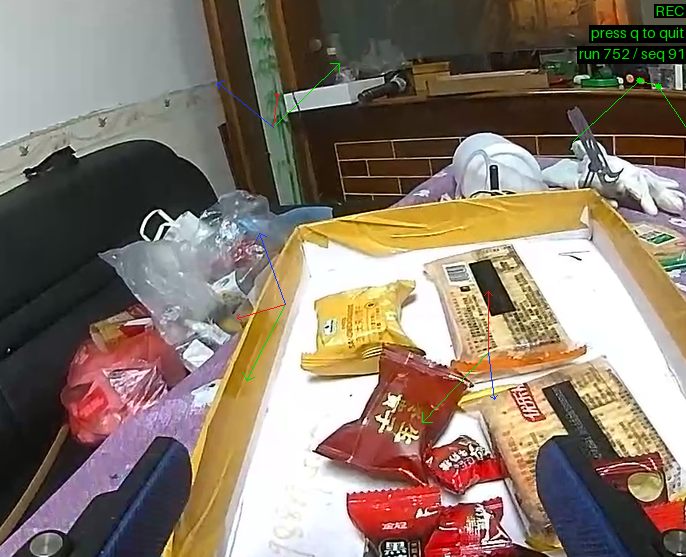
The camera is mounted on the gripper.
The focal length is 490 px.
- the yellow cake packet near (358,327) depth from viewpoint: 26.0 cm
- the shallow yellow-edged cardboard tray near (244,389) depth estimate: 24.0 cm
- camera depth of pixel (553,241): 33.9 cm
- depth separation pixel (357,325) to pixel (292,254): 8.8 cm
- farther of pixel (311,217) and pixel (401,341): pixel (311,217)
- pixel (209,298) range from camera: 101.8 cm
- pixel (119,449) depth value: 25.6 cm
